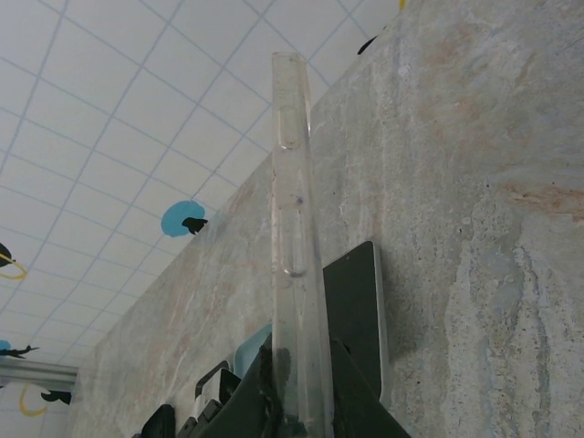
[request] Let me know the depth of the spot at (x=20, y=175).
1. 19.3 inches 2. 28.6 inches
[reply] 1. 19.3 inches
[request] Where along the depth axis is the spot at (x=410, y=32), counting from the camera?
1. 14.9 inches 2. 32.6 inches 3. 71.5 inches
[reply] 1. 14.9 inches
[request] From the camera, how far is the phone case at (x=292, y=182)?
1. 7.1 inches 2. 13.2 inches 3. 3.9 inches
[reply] 3. 3.9 inches
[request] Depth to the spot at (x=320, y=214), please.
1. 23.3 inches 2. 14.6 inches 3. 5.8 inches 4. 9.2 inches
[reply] 2. 14.6 inches
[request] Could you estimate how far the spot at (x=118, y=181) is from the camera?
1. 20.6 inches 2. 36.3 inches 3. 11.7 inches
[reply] 1. 20.6 inches
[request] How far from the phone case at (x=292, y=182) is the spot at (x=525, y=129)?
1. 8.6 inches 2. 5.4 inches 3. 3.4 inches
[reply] 1. 8.6 inches
